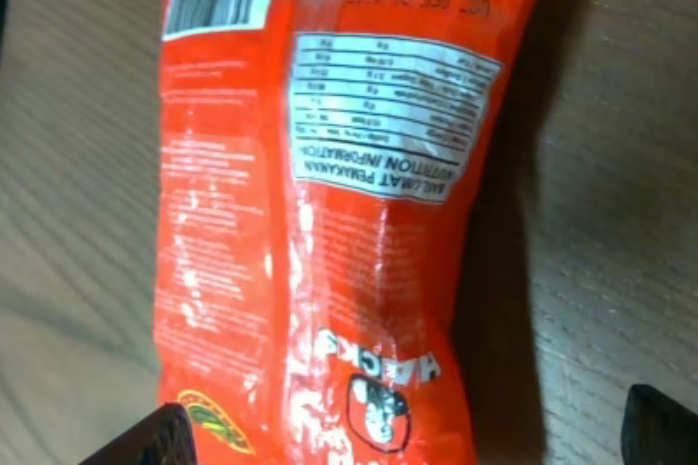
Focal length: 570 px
How far are you from the packet at <338, 49>? Measure from the fingertips. [millimetres] Reply in plain English. Approximately 75 millimeters.
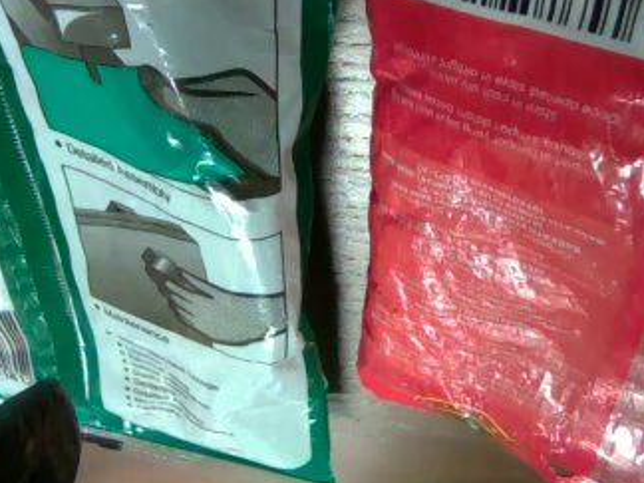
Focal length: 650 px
How far are you from the packet at <36, 94>? Measure from the fingertips. [millimetres] Reply in plain English. Approximately 82 millimeters.
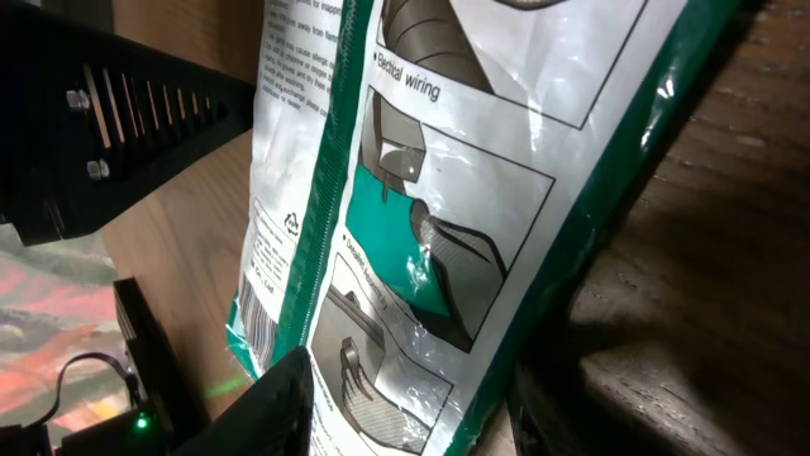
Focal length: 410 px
How far are you from the barcode? Measure from the fingertips. [millimetres] Reply in plain English. Approximately 83 millimeters.
